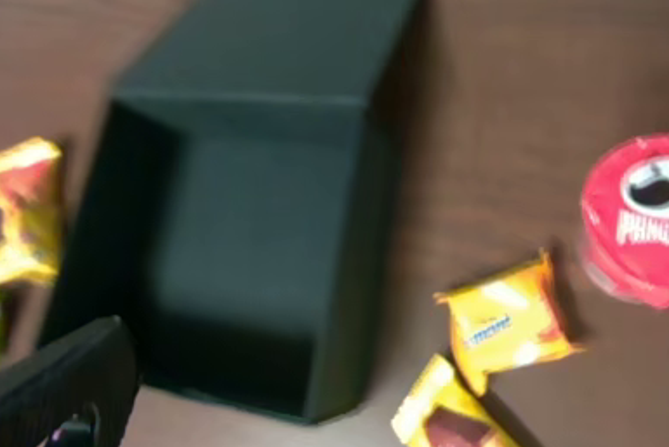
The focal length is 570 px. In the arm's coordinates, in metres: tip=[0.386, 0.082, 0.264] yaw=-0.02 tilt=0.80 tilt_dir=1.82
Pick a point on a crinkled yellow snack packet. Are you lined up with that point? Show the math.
Crinkled yellow snack packet: at (508, 333)
Where the gripper would land if it went straight down: (516, 355)
Gap right in the image ≈ -0.003 m
Gap up in the image ≈ 0.012 m
Image right, in the arm's axes = (cos(yaw), sin(yaw)) = (cos(-0.02), sin(-0.02)) = (1.000, -0.020)
Image up, in the arm's axes = (-sin(yaw), cos(yaw)) = (0.020, 1.000)
Move = gap right · image right + gap up · image up = -0.003 · (1.000, -0.020) + 0.012 · (0.020, 1.000) = (-0.003, 0.012) m
New position = tip + move = (0.386, 0.082) + (-0.003, 0.012) = (0.383, 0.094) m
Distance to move = √((-0.003)² + 0.012²) = 0.012 m
Lined up (within 0.02 m)? 0.012 < 0.02, so yes
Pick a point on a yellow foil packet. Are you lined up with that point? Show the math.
Yellow foil packet: at (445, 428)
Where the gripper would land if it went straight down: (516, 355)
Gap right in the image ≈ -0.043 m
Gap up in the image ≈ -0.041 m
Image right, in the arm's axes = (cos(yaw), sin(yaw)) = (cos(-0.02), sin(-0.02)) = (1.000, -0.020)
Image up, in the arm's axes = (-sin(yaw), cos(yaw)) = (0.020, 1.000)
Move = gap right · image right + gap up · image up = -0.043 · (1.000, -0.020) + (-0.041) · (0.020, 1.000) = (-0.044, -0.040) m
New position = tip + move = (0.386, 0.082) + (-0.044, -0.040) = (0.342, 0.042) m
Distance to move = √((-0.044)² + (-0.040)²) = 0.059 m
Lined up (within 0.02 m)? 0.059 ≥ 0.02, so no
